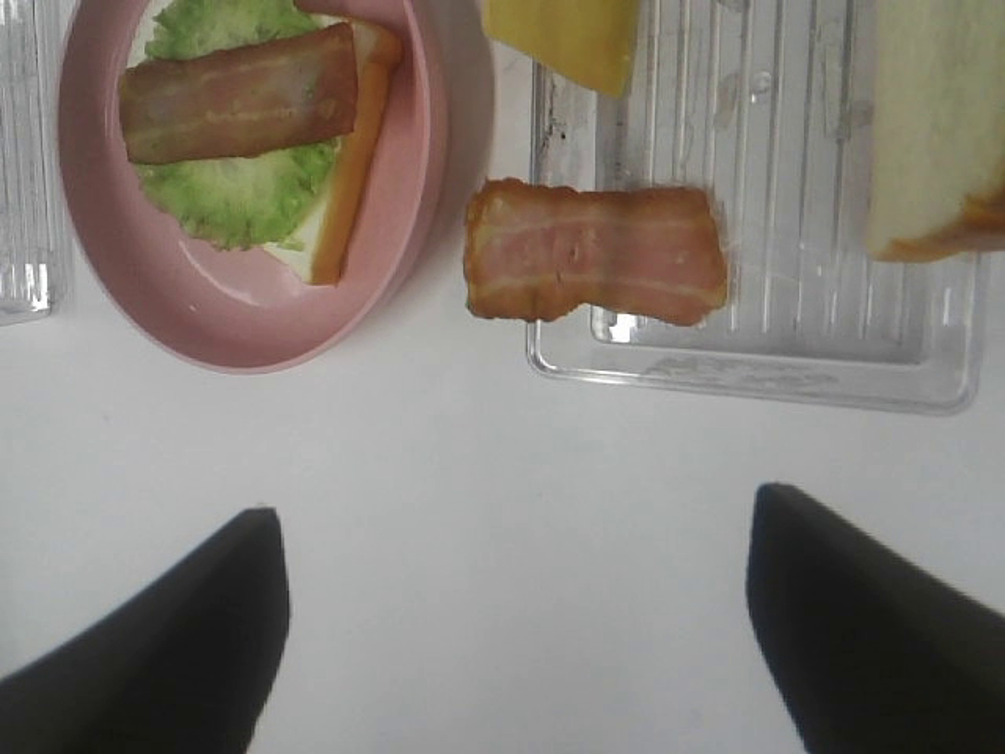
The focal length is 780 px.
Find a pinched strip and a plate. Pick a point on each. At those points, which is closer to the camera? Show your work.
Pinched strip: pixel (248, 101), depth ≈ 32.8 cm
Plate: pixel (228, 310), depth ≈ 37.5 cm
Depths: 32.8 < 37.5
Answer: pinched strip
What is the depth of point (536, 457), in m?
0.326
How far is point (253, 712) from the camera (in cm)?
10.6
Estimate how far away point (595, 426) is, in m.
0.314
